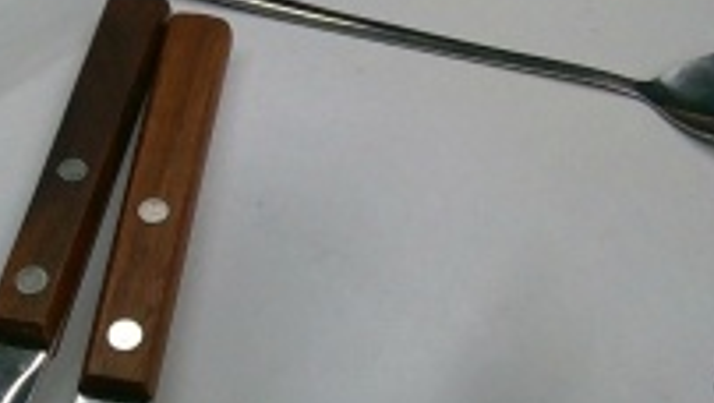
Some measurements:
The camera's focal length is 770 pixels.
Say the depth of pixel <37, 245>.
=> 0.140 metres
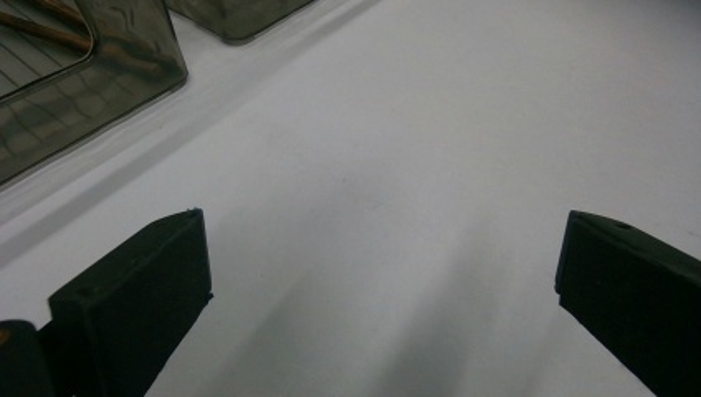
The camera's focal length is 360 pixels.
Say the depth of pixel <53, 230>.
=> 0.132 metres
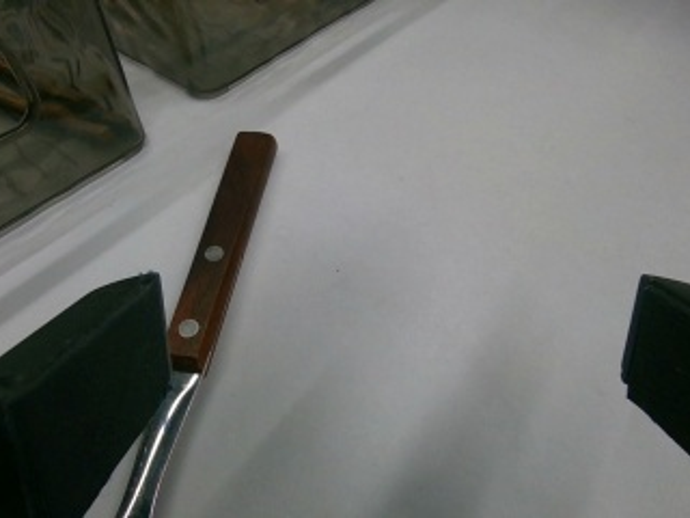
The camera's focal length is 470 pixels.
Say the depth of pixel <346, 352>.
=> 0.145 metres
